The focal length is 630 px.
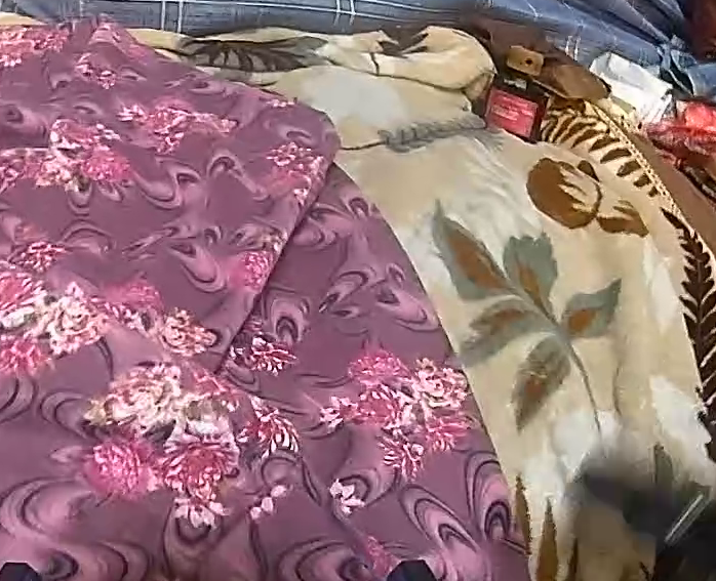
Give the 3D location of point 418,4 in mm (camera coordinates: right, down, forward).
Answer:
(69, -277, 568)

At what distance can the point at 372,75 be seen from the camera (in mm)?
529

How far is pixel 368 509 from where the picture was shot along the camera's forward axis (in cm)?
20.7

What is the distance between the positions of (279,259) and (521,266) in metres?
0.157

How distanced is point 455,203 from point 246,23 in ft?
0.899

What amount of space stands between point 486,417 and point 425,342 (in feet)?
0.147

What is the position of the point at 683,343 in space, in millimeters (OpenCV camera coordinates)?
(215, 24, 374)

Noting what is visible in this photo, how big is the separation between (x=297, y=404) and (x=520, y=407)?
0.115 metres

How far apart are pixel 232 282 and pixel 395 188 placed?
13.0 centimetres

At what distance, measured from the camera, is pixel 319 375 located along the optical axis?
242mm

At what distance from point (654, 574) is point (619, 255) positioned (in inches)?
8.27

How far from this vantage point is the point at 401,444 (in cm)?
23.0

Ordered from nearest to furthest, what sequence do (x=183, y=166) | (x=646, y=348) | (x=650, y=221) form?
(x=183, y=166) → (x=646, y=348) → (x=650, y=221)

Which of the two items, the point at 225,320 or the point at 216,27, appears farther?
the point at 216,27

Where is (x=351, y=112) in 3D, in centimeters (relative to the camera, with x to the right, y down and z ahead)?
(-0.1, -13.5, 46.5)

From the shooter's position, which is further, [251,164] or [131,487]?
[251,164]

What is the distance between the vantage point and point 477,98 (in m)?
0.590

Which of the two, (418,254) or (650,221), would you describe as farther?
(650,221)

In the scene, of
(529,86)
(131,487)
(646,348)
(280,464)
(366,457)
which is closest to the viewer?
(131,487)

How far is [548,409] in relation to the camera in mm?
291

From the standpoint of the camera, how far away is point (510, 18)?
0.611 meters

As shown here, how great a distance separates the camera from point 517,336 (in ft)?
1.038

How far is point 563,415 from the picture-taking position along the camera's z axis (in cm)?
29.3
